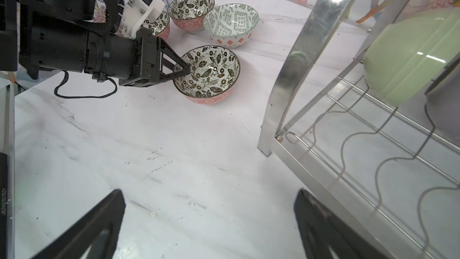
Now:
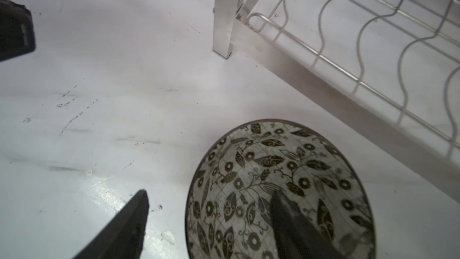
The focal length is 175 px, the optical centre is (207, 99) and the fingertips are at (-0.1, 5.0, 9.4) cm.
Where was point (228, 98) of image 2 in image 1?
[263, 188]
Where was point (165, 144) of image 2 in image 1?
[209, 211]
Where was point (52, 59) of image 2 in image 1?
[152, 126]
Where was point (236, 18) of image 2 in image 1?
[275, 137]
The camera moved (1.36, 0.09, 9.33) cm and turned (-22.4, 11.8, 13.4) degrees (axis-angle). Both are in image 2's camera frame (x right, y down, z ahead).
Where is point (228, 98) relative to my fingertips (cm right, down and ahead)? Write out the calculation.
Match in image 1: (263, 188)
Lens distortion: small
Without the rotation = (263, 188) rotated by (22.4, -11.8, -13.4) degrees = (231, 102)
Parallax in y = 102 − 98 = 4 px, too small to triangulate
Depth ≈ 18.4 cm
Right of the camera = (x − centre x) × depth ÷ focal length = (228 − 207) × 18.4 ÷ 175 = 2.2 cm
Down from the camera = (y − centre y) × depth ÷ focal length = (98 − 99) × 18.4 ÷ 175 = -0.1 cm
From the fingertips = (right, down, depth) − fingertips = (2.2, -0.1, 18.4) − (-0.1, 5.0, 9.4) = (2.3, -5.1, 9.0) cm
If I closed now, would that point be between the fingertips? no
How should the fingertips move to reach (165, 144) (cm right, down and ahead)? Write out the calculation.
Match in image 1: (209, 211)
Lens distortion: small, but non-square pixels can throw off triangulation
Depth ≈ 17.5 cm
Right of the camera ≈ -4.3 cm
Down from the camera ≈ 4.3 cm
From the fingertips = (right, down, depth) − fingertips = (-4.3, 4.3, 17.5) − (-0.1, 5.0, 9.4) = (-4.2, -0.7, 8.1) cm
If I closed now, would that point be between the fingertips? no
